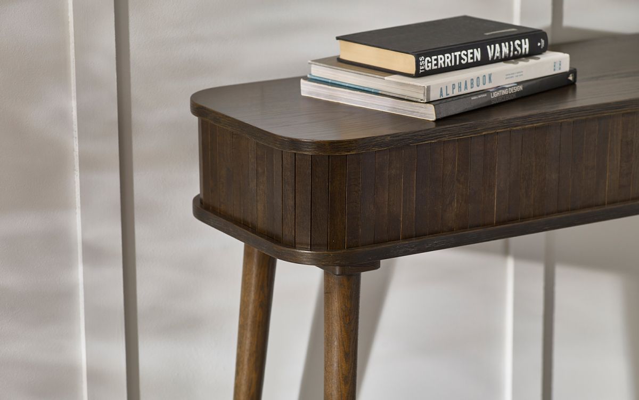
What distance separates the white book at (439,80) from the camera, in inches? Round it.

Looks like 64 in.

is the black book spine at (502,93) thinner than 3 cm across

yes

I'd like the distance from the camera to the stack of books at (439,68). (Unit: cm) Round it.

The camera is 166 cm from the stack of books at (439,68).

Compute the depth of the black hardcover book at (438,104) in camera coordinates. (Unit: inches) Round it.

Approximately 64 in.

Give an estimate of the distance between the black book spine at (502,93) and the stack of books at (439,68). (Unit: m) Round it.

It's about 0.10 m.

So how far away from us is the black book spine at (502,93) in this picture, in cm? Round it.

I'd estimate 169 cm.

